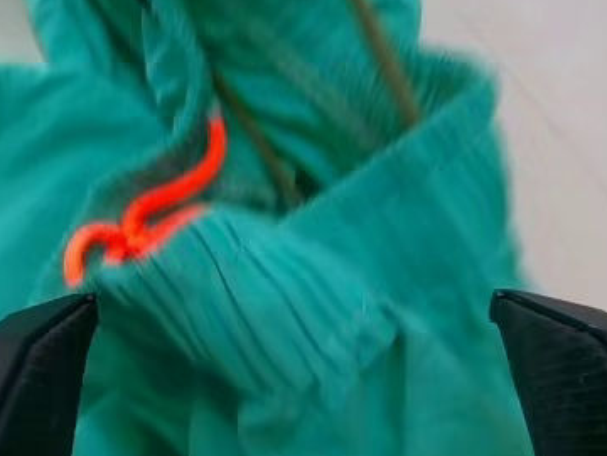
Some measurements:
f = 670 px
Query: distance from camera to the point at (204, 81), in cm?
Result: Approximately 20.1 centimeters.
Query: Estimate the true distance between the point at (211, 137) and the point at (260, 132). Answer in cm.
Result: Approximately 1.6 centimeters.
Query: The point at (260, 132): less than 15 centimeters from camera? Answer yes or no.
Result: No.
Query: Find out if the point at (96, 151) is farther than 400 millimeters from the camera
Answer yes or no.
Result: No.
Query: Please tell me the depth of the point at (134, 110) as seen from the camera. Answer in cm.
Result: Approximately 19.8 centimeters.
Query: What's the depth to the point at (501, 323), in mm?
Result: Approximately 108 millimeters.
